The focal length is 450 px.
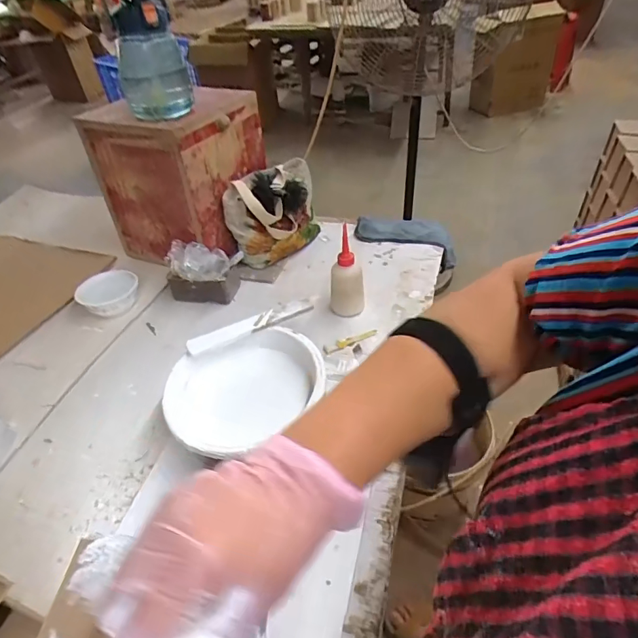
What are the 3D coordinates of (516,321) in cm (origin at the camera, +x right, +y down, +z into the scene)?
(12.7, 0.2, 29.1)

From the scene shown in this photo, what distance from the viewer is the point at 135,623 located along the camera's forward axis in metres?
0.184

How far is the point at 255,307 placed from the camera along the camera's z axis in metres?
0.890

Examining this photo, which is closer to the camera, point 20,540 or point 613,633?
point 613,633

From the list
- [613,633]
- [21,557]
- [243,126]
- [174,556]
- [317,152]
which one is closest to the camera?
[613,633]

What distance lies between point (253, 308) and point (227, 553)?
2.311 ft

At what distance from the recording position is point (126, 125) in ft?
2.593

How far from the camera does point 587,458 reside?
201mm

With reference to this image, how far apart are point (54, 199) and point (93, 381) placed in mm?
747

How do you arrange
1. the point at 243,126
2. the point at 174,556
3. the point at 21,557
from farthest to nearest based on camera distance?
1. the point at 243,126
2. the point at 21,557
3. the point at 174,556

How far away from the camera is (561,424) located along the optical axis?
0.234m

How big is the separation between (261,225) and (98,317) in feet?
1.186

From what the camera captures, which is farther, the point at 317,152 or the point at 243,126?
the point at 317,152

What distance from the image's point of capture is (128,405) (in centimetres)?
72.0

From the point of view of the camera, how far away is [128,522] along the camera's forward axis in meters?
0.578

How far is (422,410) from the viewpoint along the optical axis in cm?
28.0

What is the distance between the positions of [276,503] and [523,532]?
119 millimetres

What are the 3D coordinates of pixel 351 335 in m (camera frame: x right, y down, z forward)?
(0.059, 0.029, 0.829)

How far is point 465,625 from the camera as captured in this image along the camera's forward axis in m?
0.223

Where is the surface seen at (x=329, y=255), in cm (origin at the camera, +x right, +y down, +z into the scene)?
(2.3, -14.3, 101.0)

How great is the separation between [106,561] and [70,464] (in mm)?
464

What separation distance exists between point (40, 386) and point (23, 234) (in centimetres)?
65.8

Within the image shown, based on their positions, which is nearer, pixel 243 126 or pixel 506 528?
pixel 506 528
